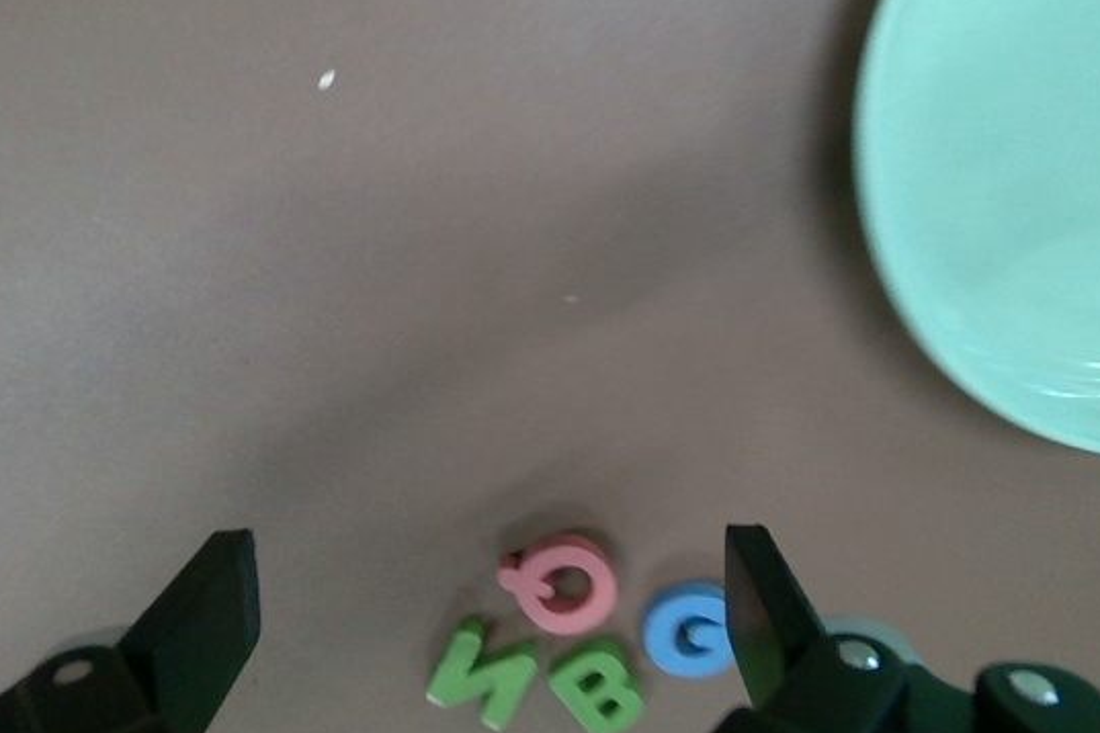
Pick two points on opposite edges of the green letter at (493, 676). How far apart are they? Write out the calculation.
Real size ≈ 3.1 cm
Edge pixels: (445, 655), (527, 691)
Size in the image = √((527 − 445)² + (691 − 655)²) = 90 px
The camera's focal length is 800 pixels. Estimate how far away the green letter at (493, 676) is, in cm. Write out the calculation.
Distance from the camera = focal length × real size ÷ size in the image = 800 × 3.1 ÷ 90 = 27.6 cm
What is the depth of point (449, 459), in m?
0.256
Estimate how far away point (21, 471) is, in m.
0.259
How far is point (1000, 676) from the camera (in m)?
0.097
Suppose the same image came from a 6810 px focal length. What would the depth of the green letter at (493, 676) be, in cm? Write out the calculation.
Distance from the camera = focal length × real size ÷ size in the image = 6810 × 3.1 ÷ 90 = 234.6 cm
